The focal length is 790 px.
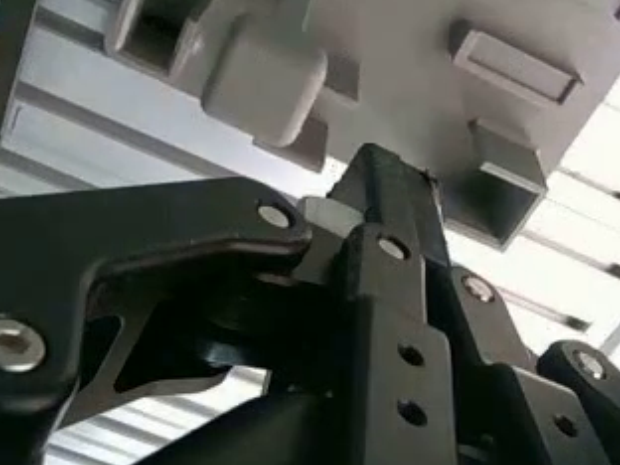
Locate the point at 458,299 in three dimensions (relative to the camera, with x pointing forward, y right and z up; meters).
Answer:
(0.124, 0.023, -0.011)

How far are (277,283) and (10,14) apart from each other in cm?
28.2

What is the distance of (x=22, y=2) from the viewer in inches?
13.36

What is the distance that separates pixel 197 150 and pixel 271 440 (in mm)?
320

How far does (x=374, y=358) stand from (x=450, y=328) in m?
0.032

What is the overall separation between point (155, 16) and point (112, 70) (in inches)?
1.96

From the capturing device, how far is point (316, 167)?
0.342m

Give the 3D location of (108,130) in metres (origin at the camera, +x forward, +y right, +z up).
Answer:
(0.390, -0.099, 0.050)

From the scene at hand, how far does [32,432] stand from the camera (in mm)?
73

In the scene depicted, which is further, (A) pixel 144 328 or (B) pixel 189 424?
(B) pixel 189 424

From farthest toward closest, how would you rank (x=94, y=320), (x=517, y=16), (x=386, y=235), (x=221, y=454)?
(x=517, y=16)
(x=386, y=235)
(x=94, y=320)
(x=221, y=454)

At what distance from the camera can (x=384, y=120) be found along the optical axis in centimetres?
36.9

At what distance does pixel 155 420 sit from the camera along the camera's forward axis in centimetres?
48.9

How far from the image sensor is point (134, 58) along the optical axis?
0.323 m

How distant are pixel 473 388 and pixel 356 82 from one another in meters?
0.250

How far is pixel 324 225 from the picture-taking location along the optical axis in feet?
0.438

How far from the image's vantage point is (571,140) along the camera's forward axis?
0.368 meters

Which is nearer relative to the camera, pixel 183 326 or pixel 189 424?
pixel 183 326

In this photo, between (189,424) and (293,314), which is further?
(189,424)

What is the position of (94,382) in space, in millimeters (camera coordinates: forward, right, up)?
(101, -27, -19)

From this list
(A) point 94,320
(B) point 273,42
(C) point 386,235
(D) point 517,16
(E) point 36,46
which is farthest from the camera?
(E) point 36,46

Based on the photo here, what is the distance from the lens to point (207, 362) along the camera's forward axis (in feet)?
0.373
